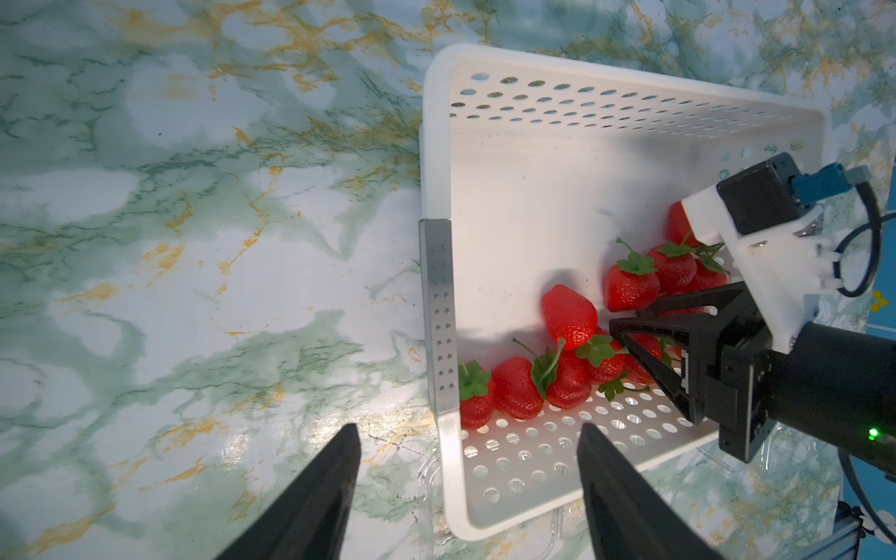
[request] Does the white basket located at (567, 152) appear on the left or right relative to the tool tip?
[reply] right
[request] Sideways adjustment for the strawberry located at (567, 311), in millimetres? No need to be exact.
[reply] right by 78
[request] How far ahead of the fingertips, along the gripper's axis, is the strawberry located at (567, 311), in millimetres? No need to be exact. Just the number.
[reply] 129
[request] Distance of the white basket from the lens, in millimetres? No need to be exact. Just the number.
[reply] 244
[request] What vertical offset, in the gripper frame, lies between the white basket and the gripper's approach axis, in millimetres? No need to be exact.
[reply] up by 50
